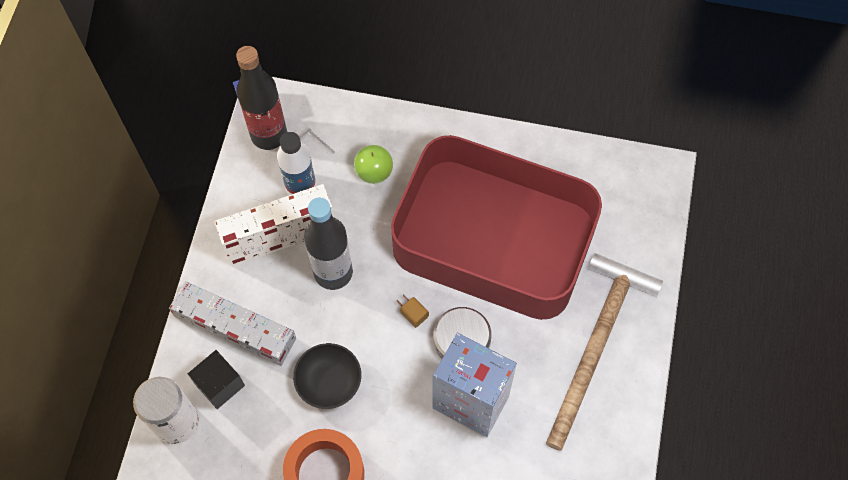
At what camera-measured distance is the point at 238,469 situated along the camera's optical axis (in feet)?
5.210

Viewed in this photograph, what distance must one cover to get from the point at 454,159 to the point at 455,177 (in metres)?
0.029

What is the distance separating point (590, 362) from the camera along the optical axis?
1.621 metres

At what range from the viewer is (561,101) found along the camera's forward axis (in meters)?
2.529

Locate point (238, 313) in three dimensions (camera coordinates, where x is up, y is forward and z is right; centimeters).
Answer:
(-10.8, 164.0, -27.2)

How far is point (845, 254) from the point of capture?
237.5 centimetres

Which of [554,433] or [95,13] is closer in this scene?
[554,433]

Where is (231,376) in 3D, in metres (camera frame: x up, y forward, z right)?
(-0.194, 1.588, -0.273)

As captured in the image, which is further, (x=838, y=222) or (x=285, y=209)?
(x=838, y=222)

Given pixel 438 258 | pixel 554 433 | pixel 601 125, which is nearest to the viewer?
pixel 554 433

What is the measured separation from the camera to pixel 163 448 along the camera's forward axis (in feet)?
5.252

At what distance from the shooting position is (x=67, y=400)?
213.6 centimetres

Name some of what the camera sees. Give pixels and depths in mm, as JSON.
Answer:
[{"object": "bottle", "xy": [327, 246], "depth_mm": 1557}, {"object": "can", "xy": [165, 410], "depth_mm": 1498}]

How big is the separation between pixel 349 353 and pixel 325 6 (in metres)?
1.240

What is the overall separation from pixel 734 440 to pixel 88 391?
50.80 inches

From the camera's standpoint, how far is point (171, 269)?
7.784 ft

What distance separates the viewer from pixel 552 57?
257.6 centimetres

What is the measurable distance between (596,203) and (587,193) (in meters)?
0.023
